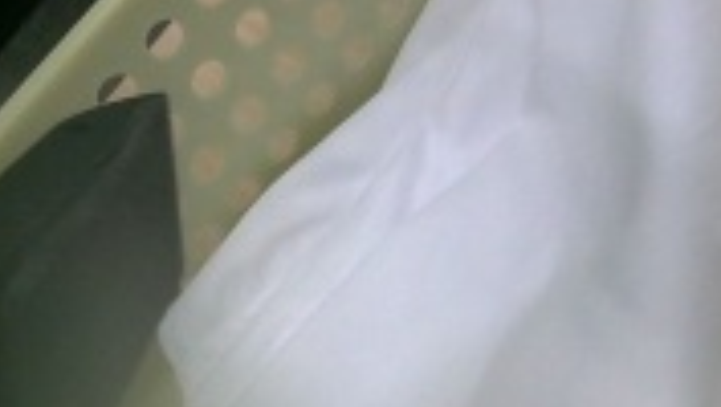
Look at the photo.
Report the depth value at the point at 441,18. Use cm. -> roughly 22.9cm
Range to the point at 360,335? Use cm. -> roughly 19.2cm
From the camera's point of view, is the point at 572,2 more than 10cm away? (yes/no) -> yes
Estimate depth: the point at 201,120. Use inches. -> roughly 8.2in
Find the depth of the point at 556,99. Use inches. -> roughly 7.4in
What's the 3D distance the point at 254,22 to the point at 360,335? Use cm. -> roughly 7.5cm
